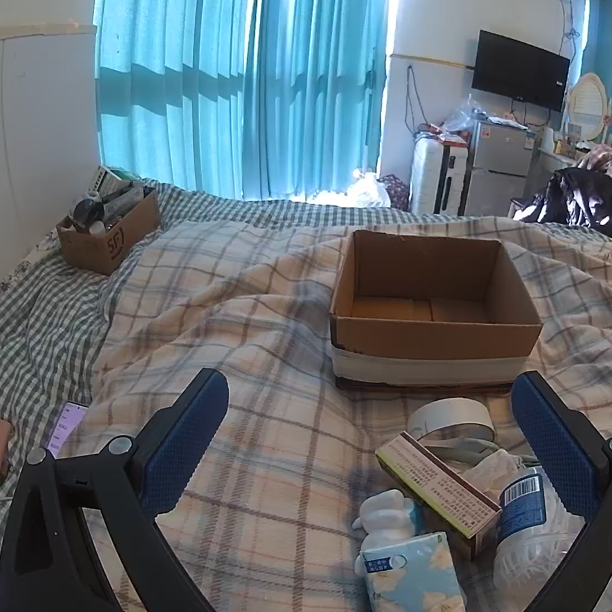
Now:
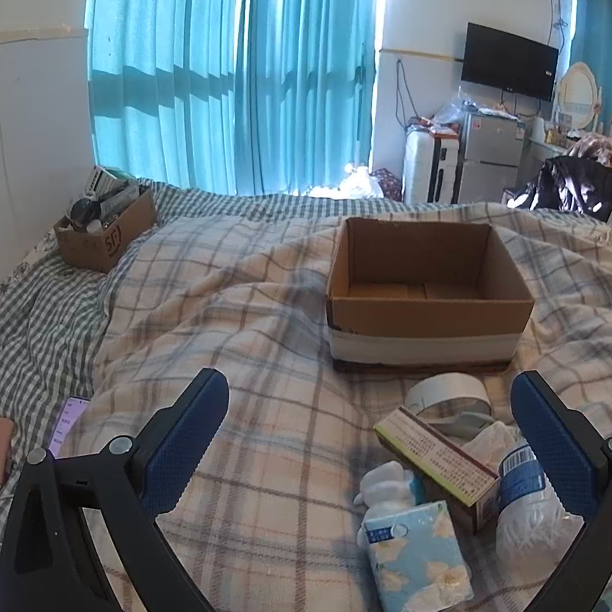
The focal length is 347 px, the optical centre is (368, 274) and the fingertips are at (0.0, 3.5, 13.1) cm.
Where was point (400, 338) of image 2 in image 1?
[405, 359]
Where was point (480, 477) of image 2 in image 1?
[481, 509]
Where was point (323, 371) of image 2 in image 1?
[325, 389]
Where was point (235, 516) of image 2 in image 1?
[233, 541]
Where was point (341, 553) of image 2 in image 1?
[339, 579]
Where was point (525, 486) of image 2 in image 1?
[526, 519]
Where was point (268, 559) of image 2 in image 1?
[265, 584]
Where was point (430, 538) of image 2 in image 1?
[428, 569]
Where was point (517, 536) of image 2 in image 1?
[515, 567]
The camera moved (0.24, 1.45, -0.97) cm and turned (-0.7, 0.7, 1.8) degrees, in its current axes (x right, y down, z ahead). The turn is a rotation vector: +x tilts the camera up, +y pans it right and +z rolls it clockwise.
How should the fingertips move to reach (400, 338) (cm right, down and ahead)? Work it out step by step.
In image 1: (405, 359)
Lens distortion: too large to triangulate
Estimated depth ≈ 35.5 cm
Right of the camera = (x - centre x) × depth / focal length = (400 - 368) × 35.5 / 347 = 3.3 cm
Down from the camera = (y - centre y) × depth / focal length = (338 - 274) × 35.5 / 347 = 6.5 cm
From the fingertips = (right, down, depth) - fingertips = (3.3, 6.5, 35.5) - (0.0, 3.5, 13.1) = (3.3, 3.0, 22.4) cm
Is that point where the fingertips would close? no
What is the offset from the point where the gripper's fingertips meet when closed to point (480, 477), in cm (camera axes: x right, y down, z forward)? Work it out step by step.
In image 1: (481, 509)
Lens distortion: too large to triangulate
Estimated depth ≈ 19.1 cm
Right of the camera ≈ 7.4 cm
Down from the camera ≈ 13.3 cm
From the fingertips = (right, down, depth) - fingertips = (7.4, 13.3, 19.1) - (0.0, 3.5, 13.1) = (7.4, 9.8, 6.0) cm
Is that point where the fingertips would close? no
